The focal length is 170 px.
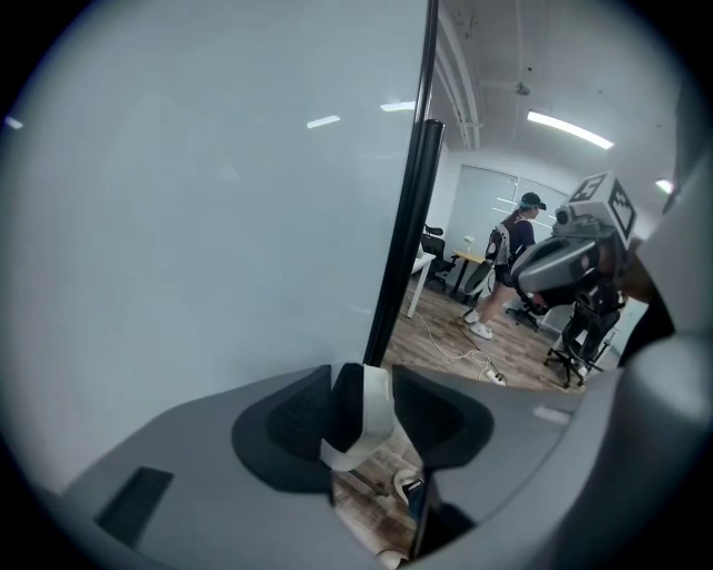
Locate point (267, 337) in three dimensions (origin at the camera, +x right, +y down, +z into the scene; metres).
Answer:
(-0.045, 0.026, 0.075)

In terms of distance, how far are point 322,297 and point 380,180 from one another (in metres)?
0.083

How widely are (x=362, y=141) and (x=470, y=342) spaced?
220.0cm

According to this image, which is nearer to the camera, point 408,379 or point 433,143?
point 408,379

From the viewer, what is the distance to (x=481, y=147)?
7.331 ft

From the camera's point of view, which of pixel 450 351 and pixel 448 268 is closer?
pixel 450 351

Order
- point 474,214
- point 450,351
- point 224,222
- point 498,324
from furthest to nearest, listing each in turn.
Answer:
point 474,214 → point 498,324 → point 450,351 → point 224,222

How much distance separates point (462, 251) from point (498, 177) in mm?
1596

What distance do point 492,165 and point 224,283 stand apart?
4033 millimetres

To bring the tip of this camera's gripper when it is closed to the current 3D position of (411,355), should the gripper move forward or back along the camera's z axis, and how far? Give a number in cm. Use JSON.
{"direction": "forward", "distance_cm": 133.2}

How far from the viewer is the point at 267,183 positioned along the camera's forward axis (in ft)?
0.161

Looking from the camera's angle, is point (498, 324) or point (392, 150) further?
point (498, 324)

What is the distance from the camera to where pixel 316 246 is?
80mm

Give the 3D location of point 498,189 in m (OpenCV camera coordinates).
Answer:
(2.577, -1.762, 2.323)

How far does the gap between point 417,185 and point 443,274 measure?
3.348 meters

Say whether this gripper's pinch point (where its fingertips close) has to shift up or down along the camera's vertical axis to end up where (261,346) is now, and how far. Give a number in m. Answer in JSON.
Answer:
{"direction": "up", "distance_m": 0.023}

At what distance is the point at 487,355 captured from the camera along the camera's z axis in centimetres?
151.9

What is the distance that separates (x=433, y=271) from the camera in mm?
2847

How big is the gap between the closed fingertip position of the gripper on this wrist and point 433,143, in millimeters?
183

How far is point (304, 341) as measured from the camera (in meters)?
0.098

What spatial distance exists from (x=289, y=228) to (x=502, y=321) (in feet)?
10.658

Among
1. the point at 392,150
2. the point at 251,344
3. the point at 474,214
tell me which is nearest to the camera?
the point at 251,344

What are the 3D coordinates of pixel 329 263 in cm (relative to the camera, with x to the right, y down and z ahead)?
(-1.6, -1.2, 9.1)

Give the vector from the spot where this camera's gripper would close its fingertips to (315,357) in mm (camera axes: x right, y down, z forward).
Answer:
(-40, 0, 6)

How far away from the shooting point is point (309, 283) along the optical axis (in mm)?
85

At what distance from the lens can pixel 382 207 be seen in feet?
0.363

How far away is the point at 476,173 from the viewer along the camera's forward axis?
2464 mm
